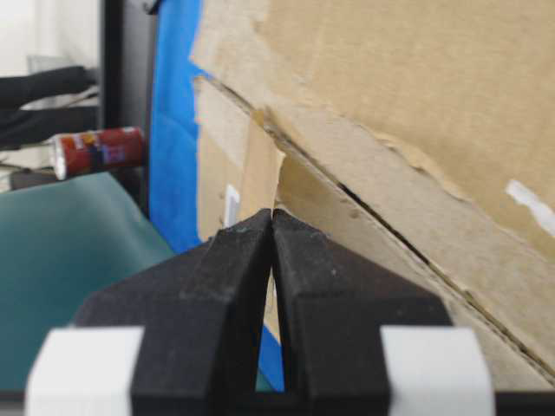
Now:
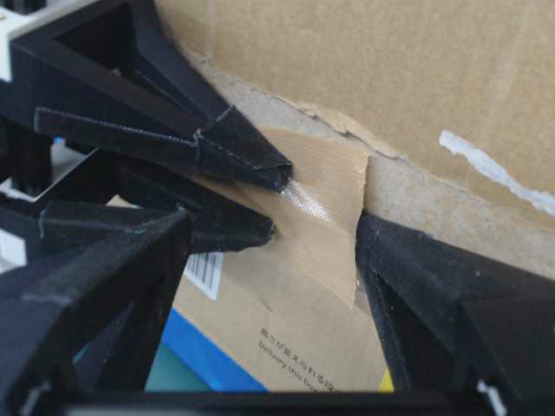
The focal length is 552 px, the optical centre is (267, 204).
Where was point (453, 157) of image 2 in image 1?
[517, 207]
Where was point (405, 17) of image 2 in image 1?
[490, 64]
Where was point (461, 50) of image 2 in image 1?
[539, 103]
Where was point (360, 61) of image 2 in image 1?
[444, 101]
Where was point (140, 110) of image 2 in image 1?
moved
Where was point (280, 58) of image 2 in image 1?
[374, 89]
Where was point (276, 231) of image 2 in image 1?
moved
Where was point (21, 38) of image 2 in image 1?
moved
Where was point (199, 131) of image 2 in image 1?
moved
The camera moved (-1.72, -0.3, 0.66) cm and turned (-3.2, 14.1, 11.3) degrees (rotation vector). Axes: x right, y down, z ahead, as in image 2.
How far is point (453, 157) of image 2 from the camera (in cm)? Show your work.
In image 1: (517, 207)
Lens distortion: small
Corrected for the turn = (517, 207) rotated by (3.2, -14.1, -11.3) degrees = (362, 144)
Disparity in x = 362 - 453 = -91 px
Pixels from centre = 362 - 267 = 95 px
Depth = (focal length * move right - pixels from centre * move ahead) / disparity = (552 * (-1.72) - 95 * 0.66) / (-91) = (-949.44 - 62.7) / (-91) = -1012.14 / (-91) = 11.1 cm
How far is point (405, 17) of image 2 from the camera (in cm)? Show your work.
In image 1: (490, 64)
Lens distortion: small
Corrected for the turn = (490, 64) rotated by (3.2, -14.1, -11.3) degrees = (314, 14)
Disparity in x = 314 - 405 = -91 px
Pixels from centre = 314 - 267 = 47 px
Depth = (focal length * move right - pixels from centre * move ahead) / disparity = (552 * (-1.72) - 47 * 0.66) / (-91) = (-949.44 - 31.02) / (-91) = -980.46 / (-91) = 10.8 cm
